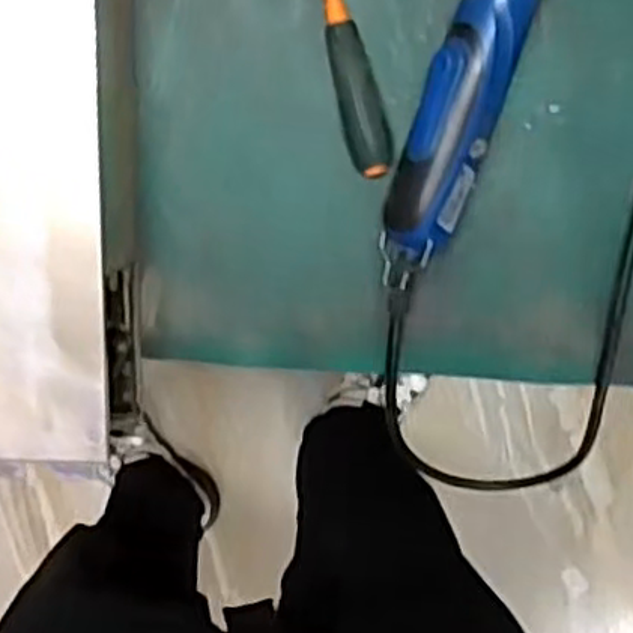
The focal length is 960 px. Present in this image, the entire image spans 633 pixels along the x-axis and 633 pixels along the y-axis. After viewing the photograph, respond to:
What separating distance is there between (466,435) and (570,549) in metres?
0.22

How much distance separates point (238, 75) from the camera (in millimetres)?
553

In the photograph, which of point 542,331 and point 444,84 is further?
point 542,331

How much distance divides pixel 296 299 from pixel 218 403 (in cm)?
78.8

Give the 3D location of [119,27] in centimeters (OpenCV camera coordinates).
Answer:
(-10.9, -16.0, 52.1)

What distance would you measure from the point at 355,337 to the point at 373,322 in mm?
15

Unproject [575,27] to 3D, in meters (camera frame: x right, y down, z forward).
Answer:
(0.145, -0.162, 0.538)

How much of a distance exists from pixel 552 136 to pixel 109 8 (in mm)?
257

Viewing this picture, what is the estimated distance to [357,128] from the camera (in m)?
0.53

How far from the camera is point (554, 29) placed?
0.54m

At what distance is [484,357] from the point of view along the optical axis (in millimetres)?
577

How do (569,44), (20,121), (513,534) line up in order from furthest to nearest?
(513,534) > (569,44) > (20,121)

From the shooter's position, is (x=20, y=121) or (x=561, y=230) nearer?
(x=20, y=121)

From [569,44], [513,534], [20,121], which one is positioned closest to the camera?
[20,121]

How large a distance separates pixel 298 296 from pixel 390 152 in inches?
3.97

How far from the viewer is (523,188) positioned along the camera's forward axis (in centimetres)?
55.6

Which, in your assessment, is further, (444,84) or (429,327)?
(429,327)

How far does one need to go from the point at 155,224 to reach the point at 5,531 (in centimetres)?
95.9

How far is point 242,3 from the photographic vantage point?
21.46 inches

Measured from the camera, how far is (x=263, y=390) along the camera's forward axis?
133.1cm

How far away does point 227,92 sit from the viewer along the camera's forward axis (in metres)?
0.56

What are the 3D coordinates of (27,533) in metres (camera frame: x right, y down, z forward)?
(-0.415, 0.309, 1.384)

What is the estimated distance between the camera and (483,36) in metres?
0.51
